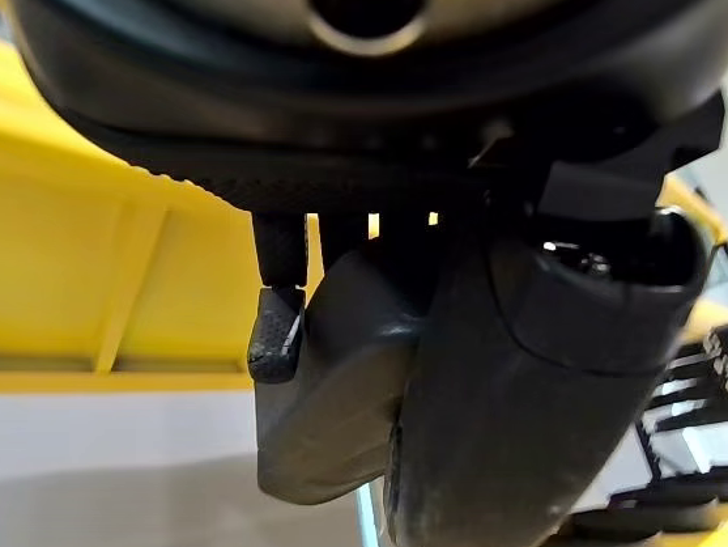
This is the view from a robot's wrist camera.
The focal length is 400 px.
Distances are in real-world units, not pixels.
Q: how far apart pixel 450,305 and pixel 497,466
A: About 3.1 centimeters, straight-line.
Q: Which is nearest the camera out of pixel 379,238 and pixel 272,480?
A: Going with pixel 379,238.
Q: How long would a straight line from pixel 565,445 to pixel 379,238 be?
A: Close to 6.5 centimeters.
